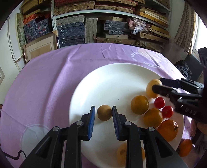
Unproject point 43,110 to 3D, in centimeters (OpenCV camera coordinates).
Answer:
(-15.0, 5.6, 14.7)

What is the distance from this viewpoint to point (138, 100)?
0.434ft

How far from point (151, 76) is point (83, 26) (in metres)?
1.089

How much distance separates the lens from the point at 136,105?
0.132 metres

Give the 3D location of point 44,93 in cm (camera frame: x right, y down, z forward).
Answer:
(-17.0, 1.7, 18.0)

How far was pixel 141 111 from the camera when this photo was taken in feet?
0.419

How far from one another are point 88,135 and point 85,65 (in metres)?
0.237

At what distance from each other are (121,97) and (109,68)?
8.3 centimetres

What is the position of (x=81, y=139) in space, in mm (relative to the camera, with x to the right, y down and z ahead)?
(-22, 51, 65)

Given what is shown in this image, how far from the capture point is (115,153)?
9.8cm

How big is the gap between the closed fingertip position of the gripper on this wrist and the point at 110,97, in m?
0.048

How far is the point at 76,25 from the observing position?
0.773 metres

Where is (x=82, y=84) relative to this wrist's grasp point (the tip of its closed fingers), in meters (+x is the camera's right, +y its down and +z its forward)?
(-0.043, -0.043, 0.028)

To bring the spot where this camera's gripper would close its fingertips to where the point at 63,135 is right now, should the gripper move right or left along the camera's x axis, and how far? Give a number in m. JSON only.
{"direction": "left", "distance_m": 0.041}

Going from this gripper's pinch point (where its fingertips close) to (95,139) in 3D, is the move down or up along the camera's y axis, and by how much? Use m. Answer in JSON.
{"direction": "down", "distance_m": 0.052}

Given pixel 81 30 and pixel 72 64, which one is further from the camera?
pixel 81 30

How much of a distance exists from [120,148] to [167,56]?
5.805 ft

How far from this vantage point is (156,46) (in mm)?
1037

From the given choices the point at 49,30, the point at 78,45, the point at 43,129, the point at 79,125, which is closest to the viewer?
the point at 79,125

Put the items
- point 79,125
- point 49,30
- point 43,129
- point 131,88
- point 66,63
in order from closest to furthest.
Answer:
point 79,125 → point 43,129 → point 131,88 → point 66,63 → point 49,30

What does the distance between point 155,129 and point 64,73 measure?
25.7 centimetres

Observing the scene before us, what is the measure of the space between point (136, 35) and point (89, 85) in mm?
1196

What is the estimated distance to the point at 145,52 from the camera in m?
0.391

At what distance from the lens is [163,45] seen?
102.6 cm

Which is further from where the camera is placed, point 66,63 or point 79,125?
point 66,63

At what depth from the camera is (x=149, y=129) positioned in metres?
0.064

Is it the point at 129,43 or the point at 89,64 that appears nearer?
the point at 89,64
